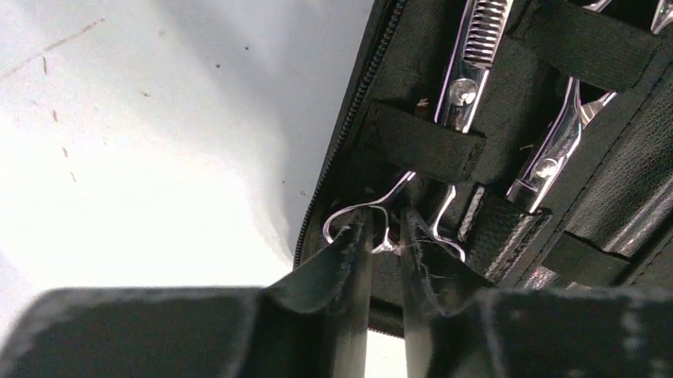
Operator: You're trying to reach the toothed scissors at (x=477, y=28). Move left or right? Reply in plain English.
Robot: Right, no doubt.
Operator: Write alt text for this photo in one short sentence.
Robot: A robot gripper reaches toward metal scissors strapped inside a black case on a white surface.
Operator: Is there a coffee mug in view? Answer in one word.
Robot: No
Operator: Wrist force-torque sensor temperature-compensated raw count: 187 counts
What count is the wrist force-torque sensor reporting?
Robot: 187 counts
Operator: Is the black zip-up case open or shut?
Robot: Open
